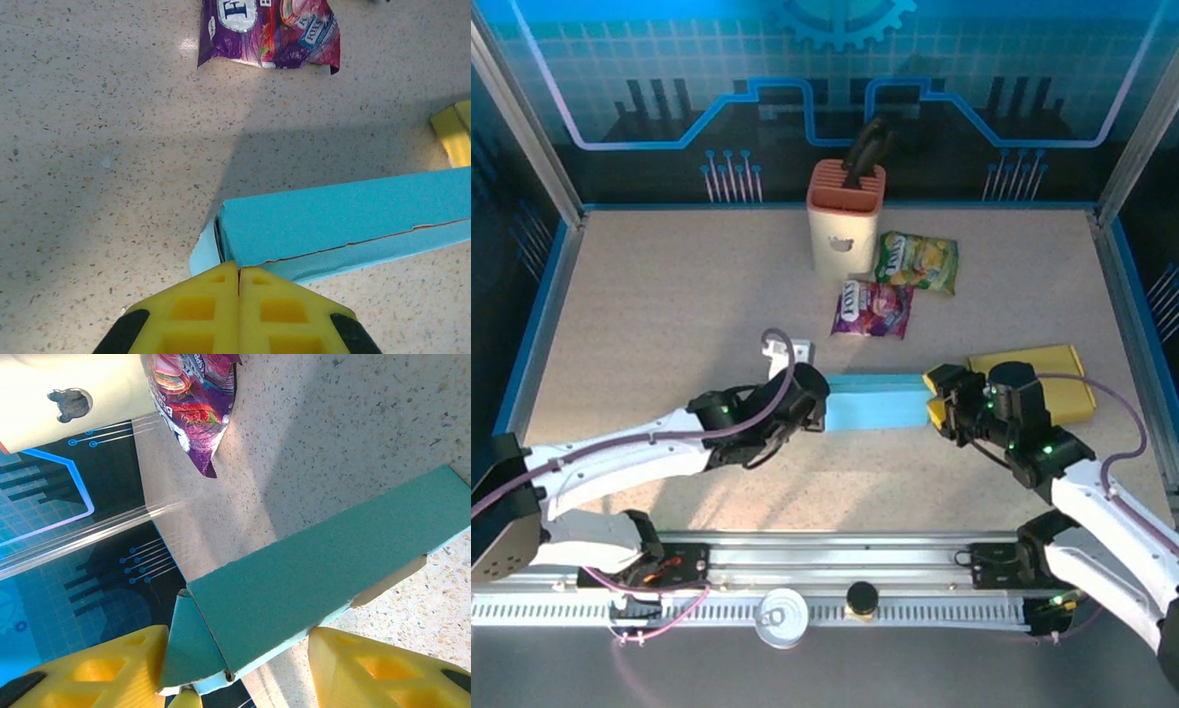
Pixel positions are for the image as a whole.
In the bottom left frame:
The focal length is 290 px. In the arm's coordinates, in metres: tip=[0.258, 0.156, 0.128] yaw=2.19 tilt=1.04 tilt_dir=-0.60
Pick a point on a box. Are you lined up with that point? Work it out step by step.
Box: at (324, 575)
Where the gripper would land if lowered vertically: (449, 513)
Gap right in the picture ~ 0.002 m
Gap up in the picture ~ 0.016 m (measured parallel to the ground, though from here the point appears below the landing spot)
Picture right, in the arm's axes = (cos(yaw), sin(yaw)) = (cos(2.19), sin(2.19)) = (-0.580, 0.814)
Picture up, in the arm's axes = (-sin(yaw), cos(yaw)) = (-0.814, -0.580)
Move = gap right * picture right + gap up * picture up = 0.002 * (-0.580, 0.814) + 0.016 * (-0.814, -0.580) = (-0.014, -0.008) m
Target = tip + move = (0.258, 0.156) + (-0.014, -0.008) = (0.244, 0.148) m
Length of the move = sqrt((-0.014)**2 + (-0.008)**2) = 0.016 m
Lined up (within 0.02 m)? 0.016 < 0.02, so yes
